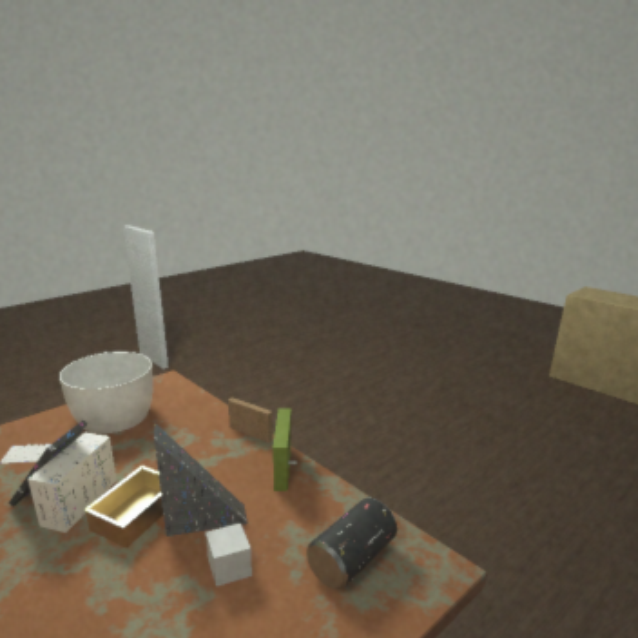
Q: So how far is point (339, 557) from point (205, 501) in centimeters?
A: about 21 cm
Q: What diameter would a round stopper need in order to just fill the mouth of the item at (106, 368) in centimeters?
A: about 17 cm
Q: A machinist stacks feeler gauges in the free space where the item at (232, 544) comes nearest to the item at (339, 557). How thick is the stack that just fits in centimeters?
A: about 7 cm
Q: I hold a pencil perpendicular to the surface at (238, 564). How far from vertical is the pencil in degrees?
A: about 90°
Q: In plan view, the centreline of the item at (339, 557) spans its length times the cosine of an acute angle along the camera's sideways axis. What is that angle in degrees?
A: about 50°
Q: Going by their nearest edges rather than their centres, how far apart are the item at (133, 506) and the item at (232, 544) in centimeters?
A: about 11 cm
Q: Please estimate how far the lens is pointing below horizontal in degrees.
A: about 19°
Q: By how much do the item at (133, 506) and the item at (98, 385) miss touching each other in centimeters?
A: about 18 cm
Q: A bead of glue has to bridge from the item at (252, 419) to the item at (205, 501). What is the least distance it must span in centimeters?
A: about 18 cm
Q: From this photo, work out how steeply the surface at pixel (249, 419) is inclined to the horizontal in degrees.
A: about 89°
